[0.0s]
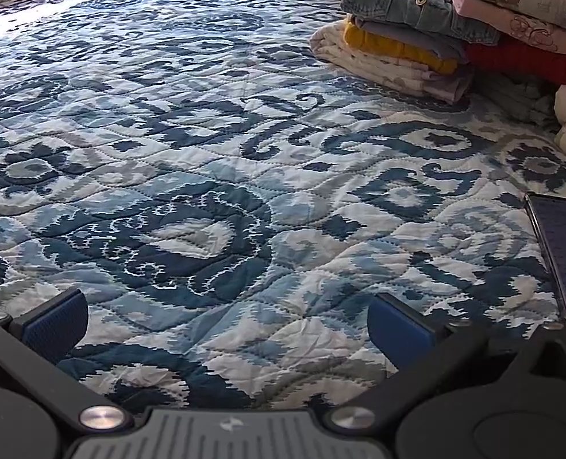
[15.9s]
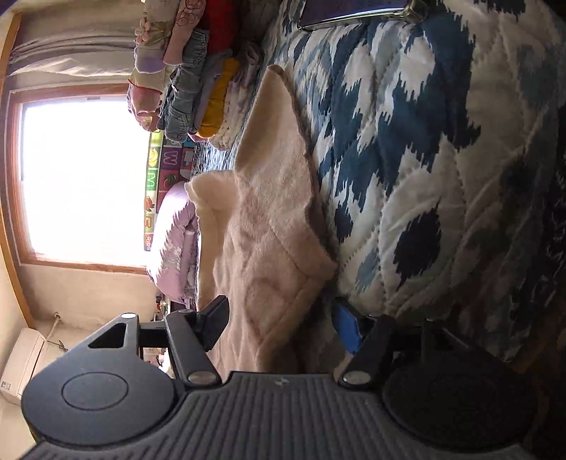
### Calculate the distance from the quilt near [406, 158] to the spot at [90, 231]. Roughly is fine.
95 in

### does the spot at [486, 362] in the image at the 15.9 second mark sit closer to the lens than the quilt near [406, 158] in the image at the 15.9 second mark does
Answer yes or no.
Yes

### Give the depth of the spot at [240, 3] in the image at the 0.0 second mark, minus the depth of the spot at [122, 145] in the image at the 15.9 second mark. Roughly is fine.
-30 in

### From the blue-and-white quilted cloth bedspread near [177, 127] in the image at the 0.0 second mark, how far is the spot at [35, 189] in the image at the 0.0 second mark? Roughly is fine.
7 in

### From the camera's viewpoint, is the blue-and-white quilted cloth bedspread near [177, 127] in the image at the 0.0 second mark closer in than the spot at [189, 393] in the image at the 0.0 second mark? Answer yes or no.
No

